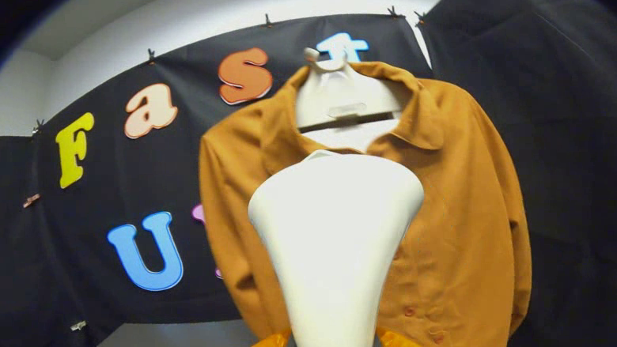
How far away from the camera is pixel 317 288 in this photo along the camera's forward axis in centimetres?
10.8

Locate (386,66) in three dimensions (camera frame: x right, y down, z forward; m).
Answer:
(0.103, -0.180, 0.329)

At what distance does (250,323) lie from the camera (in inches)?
11.35

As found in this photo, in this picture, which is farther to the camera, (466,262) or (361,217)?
(466,262)

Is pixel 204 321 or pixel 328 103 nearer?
pixel 328 103

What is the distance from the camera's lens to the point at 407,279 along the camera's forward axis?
11.29 inches

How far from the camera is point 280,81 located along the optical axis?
92.5 cm

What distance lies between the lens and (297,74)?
0.35m

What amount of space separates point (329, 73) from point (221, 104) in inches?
26.46

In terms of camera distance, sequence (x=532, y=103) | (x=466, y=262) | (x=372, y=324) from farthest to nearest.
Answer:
1. (x=532, y=103)
2. (x=466, y=262)
3. (x=372, y=324)

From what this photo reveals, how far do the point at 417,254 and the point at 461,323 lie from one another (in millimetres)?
154

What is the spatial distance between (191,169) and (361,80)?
73.1 cm

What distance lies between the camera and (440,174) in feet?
0.98

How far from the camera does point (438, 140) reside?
0.29 meters

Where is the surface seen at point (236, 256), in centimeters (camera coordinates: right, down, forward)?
(-9.7, 11.9, 31.1)

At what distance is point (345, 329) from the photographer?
0.312 ft

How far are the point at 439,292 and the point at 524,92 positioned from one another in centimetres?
76.1

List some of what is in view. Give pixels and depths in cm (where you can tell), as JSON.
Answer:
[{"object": "white wall", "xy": [202, 9]}, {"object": "mustard-brown button shirt", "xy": [456, 222], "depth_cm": 28.8}, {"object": "white hanger form", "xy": [341, 92]}, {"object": "black cloth wall", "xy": [582, 159]}, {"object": "white garment steamer", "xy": [333, 254], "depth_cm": 11.5}]
